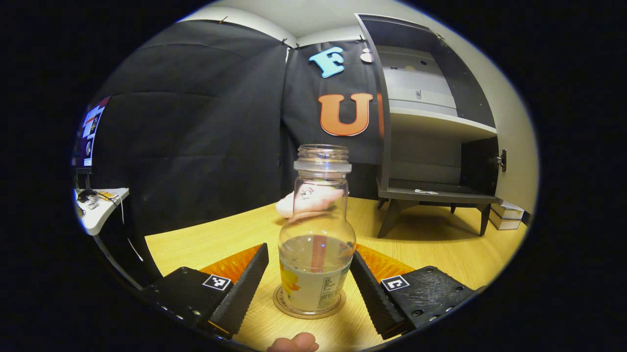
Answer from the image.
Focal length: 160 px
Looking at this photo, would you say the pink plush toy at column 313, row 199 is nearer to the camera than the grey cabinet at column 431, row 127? yes
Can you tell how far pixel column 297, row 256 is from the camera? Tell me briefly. Somewhere near 3.8 in.
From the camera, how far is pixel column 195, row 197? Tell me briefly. Approximately 23.7 in.
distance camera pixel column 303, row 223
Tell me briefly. Around 4.0 in.
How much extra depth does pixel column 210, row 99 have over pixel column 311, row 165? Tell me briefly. Depth difference is 18.6 in.
